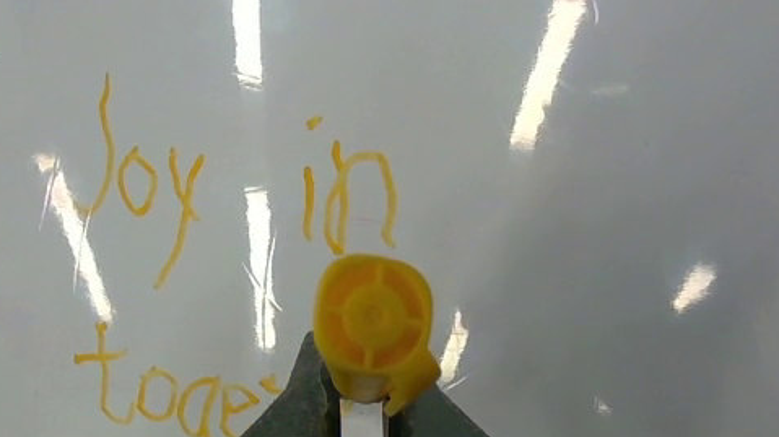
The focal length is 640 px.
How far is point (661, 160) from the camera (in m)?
0.175
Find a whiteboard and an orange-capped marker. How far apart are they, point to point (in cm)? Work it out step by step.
Whiteboard: pixel (626, 103), depth ≈ 17.5 cm
Orange-capped marker: pixel (373, 306), depth ≈ 6.9 cm
Gap across the image ≈ 8.6 cm
Depth gap = 17.5 − 6.9 = 10.6 cm
Distance = √(gap across the image² + depth gap²) = √(8.6² + 10.6²) = 13.6 cm
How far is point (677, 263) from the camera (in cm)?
18.0
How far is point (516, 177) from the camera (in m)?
0.189
